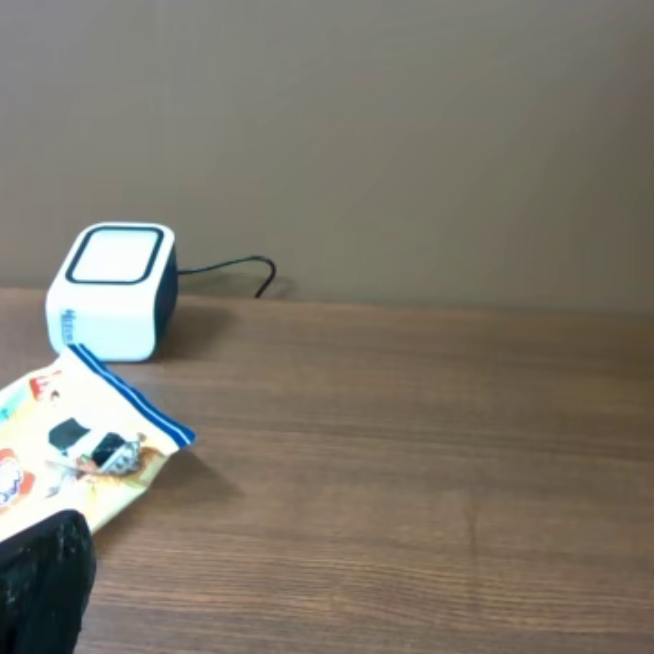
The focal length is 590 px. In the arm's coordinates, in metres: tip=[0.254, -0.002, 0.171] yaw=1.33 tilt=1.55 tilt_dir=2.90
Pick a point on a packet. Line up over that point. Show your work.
Packet: at (64, 444)
Going straight down, the gripper lands: below the image
Gap right in the image ~ -0.175 m
Gap up in the image ~ 0.200 m
Image right, in the arm's axes = (cos(yaw), sin(yaw)) = (cos(1.33), sin(1.33)) = (0.238, 0.971)
Image up, in the arm's axes = (-sin(yaw), cos(yaw)) = (-0.971, 0.238)
Move = gap right * image right + gap up * image up = -0.175 * (0.238, 0.971) + 0.200 * (-0.971, 0.238) = (-0.236, -0.122) m
Target = tip + move = (0.254, -0.002) + (-0.236, -0.122) = (0.018, -0.124) m
Length of the move = sqrt((-0.236)**2 + (-0.122)**2) = 0.266 m
Lined up before moving (within 0.02 m)? 0.266 >= 0.02, so no
